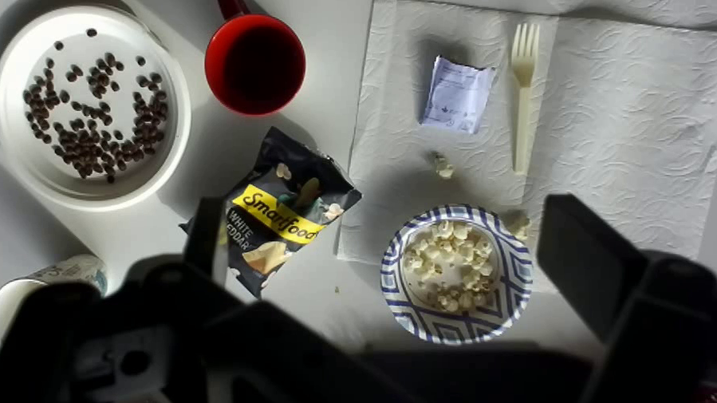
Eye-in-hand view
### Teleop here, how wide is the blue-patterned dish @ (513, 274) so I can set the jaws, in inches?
approx. 5.7 inches

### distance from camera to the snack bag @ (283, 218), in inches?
approx. 22.8 inches

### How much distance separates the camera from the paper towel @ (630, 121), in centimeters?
approx. 57.4 centimeters

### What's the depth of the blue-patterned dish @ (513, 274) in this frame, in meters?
approx. 0.587 meters

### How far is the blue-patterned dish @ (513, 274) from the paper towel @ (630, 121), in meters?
approx. 0.188 meters

